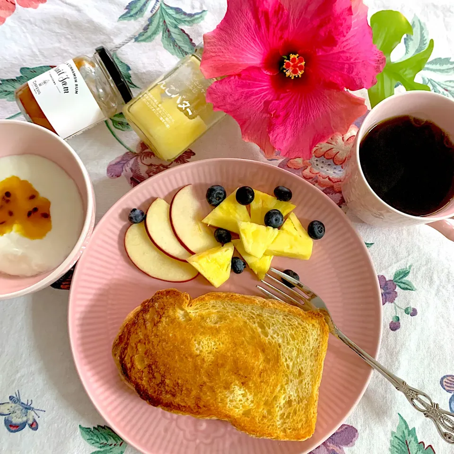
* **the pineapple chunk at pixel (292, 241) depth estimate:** 43.0 centimeters.
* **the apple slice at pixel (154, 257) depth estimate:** 43.3 centimeters.
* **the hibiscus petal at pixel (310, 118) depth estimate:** 37.8 centimeters.
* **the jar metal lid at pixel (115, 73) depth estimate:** 41.5 centimeters.
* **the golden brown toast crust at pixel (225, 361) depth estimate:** 40.4 centimeters.
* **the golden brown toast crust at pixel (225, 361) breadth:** 9.0 centimeters.
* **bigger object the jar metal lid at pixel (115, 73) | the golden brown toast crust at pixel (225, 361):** The golden brown toast crust.
